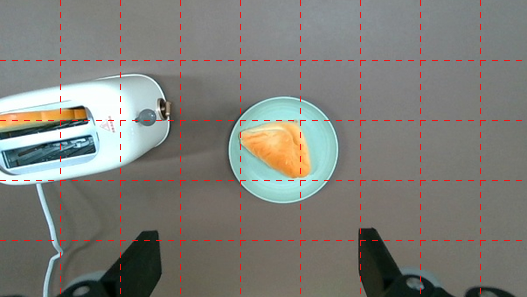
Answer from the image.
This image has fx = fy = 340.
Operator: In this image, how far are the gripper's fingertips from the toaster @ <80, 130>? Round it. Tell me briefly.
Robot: roughly 41 cm
